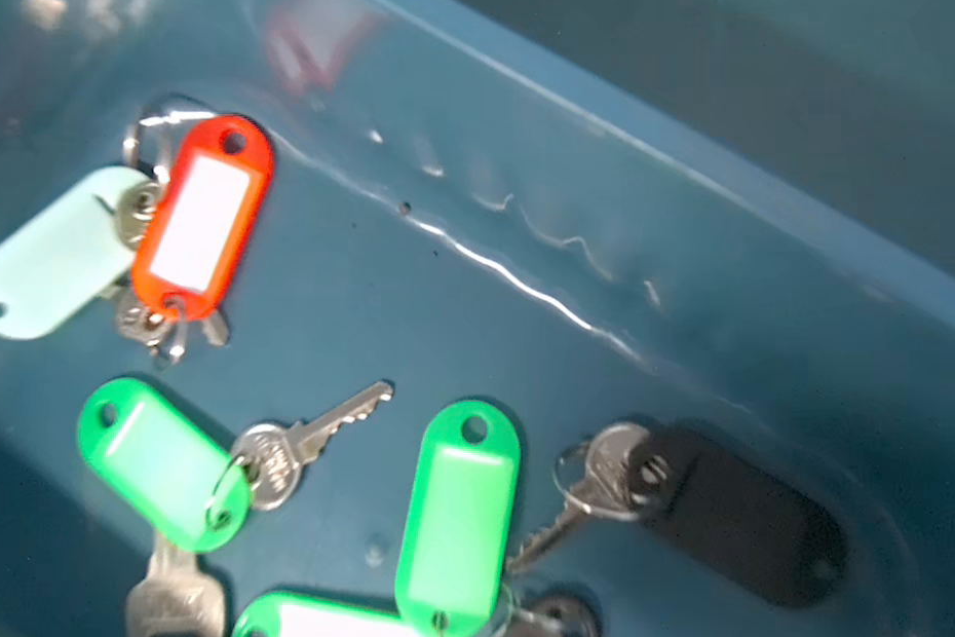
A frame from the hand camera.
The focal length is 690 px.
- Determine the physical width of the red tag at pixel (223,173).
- 21 mm.
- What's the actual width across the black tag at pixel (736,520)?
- 22 mm.
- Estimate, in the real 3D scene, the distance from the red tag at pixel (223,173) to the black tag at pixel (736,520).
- 134 mm.
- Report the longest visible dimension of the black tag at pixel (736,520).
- 49 mm.
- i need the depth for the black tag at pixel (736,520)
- 145 mm.
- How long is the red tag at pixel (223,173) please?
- 45 mm.
